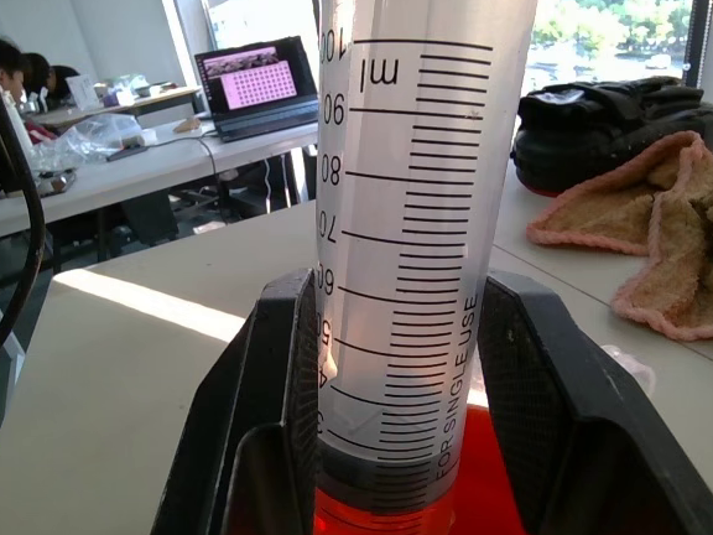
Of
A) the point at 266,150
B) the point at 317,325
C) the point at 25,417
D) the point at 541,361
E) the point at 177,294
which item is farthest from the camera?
the point at 266,150

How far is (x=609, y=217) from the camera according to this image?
41.0cm

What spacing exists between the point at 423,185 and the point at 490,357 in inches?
1.26

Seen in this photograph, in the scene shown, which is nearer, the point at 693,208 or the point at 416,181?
the point at 416,181

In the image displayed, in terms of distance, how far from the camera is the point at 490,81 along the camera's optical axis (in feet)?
0.239

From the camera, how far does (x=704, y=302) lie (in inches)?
12.13

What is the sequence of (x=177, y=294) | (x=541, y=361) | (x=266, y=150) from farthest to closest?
(x=266, y=150) > (x=177, y=294) > (x=541, y=361)

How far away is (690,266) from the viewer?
0.329 meters

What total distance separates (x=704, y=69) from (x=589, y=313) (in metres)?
0.707

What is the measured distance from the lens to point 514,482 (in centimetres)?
7.2

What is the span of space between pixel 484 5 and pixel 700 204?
390 millimetres

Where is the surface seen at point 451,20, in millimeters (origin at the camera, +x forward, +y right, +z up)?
(68, 13, 34)

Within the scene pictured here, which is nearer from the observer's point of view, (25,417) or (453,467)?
(453,467)

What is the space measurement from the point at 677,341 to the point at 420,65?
0.970ft

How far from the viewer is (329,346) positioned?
0.091m

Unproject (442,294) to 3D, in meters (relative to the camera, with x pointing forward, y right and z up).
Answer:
(0.082, 0.014, -0.004)

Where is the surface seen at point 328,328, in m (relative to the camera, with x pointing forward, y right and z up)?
(0.090, -0.005, -0.011)

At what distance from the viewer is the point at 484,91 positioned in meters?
0.073

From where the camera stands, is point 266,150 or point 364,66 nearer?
point 364,66

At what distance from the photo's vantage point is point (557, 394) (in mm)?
61

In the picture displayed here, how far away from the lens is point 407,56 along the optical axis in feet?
0.229
